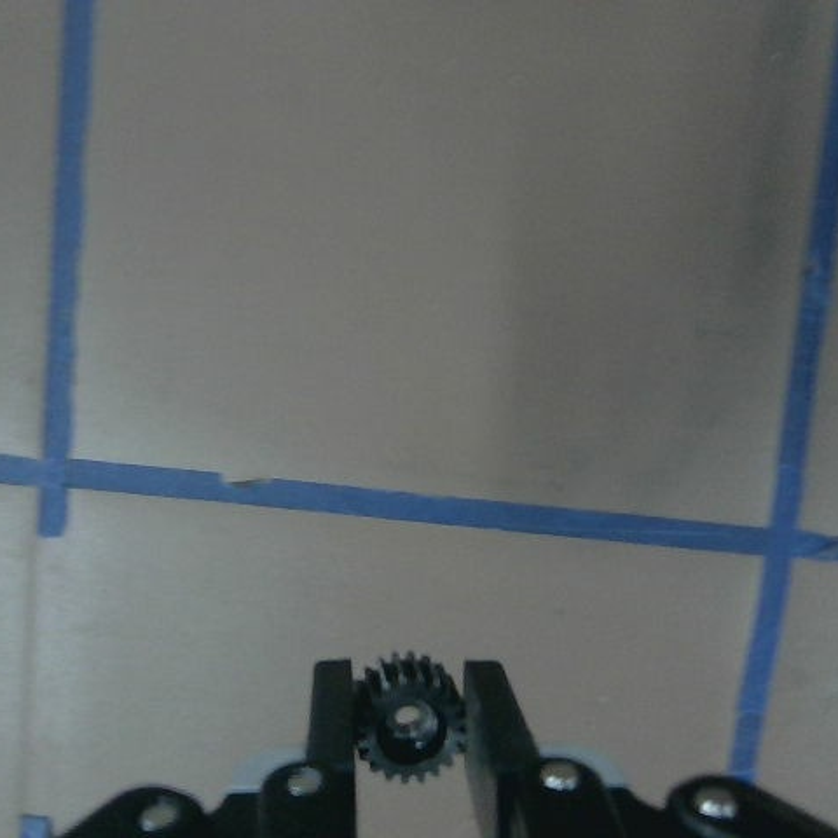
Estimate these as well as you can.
Determine whether the small black toothed bearing gear at column 411, row 734 is narrower than 30 millimetres. Yes or no? yes
